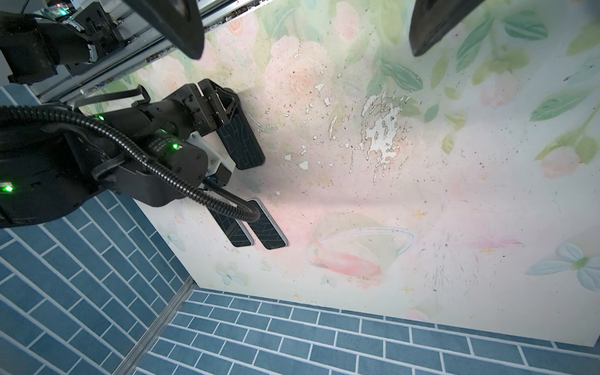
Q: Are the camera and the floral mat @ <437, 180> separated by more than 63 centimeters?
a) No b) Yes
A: a
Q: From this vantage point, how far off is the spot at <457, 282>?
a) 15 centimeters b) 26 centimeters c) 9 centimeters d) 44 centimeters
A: d
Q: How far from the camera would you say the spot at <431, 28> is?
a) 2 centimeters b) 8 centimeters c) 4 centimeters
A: b
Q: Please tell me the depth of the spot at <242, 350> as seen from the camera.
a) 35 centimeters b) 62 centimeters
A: b
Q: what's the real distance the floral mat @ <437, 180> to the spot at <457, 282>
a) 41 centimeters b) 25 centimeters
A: b
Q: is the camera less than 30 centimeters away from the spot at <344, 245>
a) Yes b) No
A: b
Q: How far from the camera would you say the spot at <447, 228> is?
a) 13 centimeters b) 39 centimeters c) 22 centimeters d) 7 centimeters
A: b
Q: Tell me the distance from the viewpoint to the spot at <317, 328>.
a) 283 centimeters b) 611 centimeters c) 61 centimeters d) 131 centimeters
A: c
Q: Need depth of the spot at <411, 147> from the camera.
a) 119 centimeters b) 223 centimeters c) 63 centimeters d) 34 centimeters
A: d
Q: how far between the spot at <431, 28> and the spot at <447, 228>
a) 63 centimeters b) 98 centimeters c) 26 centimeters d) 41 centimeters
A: d
